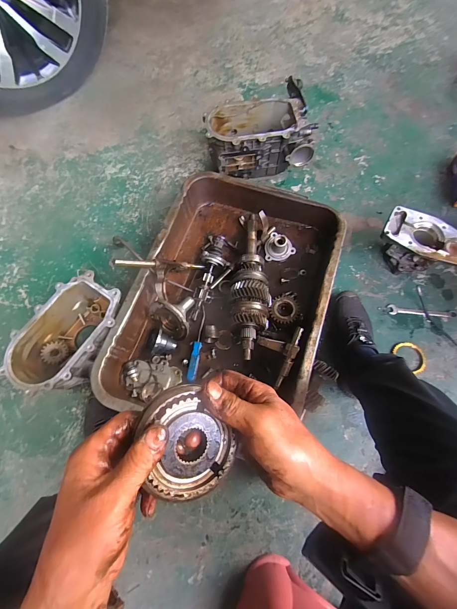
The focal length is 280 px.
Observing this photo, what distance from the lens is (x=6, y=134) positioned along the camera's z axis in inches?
38.06

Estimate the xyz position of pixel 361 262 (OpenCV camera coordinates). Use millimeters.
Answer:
(360, -114, 774)

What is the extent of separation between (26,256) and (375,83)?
1.27m

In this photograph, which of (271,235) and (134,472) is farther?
(271,235)

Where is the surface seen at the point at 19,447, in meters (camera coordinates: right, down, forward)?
(-0.472, 0.322, 0.644)

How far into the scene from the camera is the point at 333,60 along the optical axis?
3.412 feet

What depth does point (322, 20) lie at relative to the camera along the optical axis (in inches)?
43.67

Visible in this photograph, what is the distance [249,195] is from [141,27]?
3.492 ft

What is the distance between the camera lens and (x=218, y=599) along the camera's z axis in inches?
21.69

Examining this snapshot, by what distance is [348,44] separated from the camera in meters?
1.06

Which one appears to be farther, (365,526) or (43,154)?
(43,154)

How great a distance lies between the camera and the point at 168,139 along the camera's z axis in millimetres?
967

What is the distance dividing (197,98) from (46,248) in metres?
0.73

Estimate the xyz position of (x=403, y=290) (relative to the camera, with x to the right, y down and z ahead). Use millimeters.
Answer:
(458, -36, 743)

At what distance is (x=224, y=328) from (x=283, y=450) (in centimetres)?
49.6

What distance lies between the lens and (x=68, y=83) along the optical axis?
0.96m

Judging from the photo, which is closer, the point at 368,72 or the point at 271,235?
the point at 271,235

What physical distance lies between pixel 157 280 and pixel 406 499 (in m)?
0.59

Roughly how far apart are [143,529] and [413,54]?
1648 millimetres

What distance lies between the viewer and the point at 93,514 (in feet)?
0.59

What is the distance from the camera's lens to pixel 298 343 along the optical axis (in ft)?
2.00

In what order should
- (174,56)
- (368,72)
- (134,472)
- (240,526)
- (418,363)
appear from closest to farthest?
(134,472) < (240,526) < (418,363) < (368,72) < (174,56)

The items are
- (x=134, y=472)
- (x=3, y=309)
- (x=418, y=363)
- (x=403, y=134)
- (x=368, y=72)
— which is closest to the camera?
(x=134, y=472)
